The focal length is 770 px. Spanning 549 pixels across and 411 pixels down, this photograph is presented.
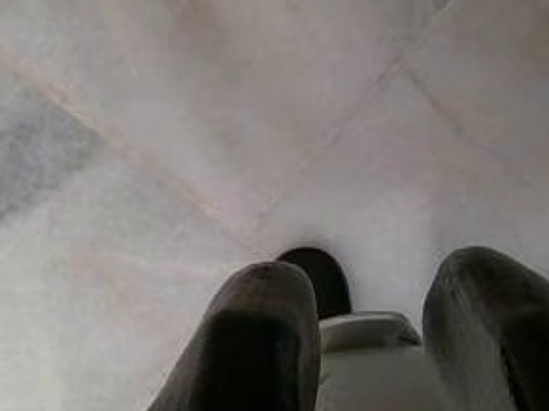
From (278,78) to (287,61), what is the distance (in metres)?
0.016

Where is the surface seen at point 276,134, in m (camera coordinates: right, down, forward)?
(0.002, -0.058, 0.645)

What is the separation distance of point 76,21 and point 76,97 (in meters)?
0.063

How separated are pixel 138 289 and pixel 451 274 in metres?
0.572

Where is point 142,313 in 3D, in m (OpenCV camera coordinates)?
(-0.109, 0.091, 0.644)

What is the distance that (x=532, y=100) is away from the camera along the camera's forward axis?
25.01 inches

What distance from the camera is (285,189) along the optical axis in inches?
25.28

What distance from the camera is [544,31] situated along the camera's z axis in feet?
2.092

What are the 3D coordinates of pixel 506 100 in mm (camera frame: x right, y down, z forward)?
(194, -87, 636)

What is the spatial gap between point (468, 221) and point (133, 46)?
1.036 feet

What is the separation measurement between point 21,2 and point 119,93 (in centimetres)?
11.1

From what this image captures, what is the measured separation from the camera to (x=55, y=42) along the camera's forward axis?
655mm

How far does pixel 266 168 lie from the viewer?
2.112 ft

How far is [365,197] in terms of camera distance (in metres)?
0.639

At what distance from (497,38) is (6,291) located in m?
0.461

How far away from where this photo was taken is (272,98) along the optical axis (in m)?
0.646

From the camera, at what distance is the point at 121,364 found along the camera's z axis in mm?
643

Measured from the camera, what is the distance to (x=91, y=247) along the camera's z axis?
2.124ft
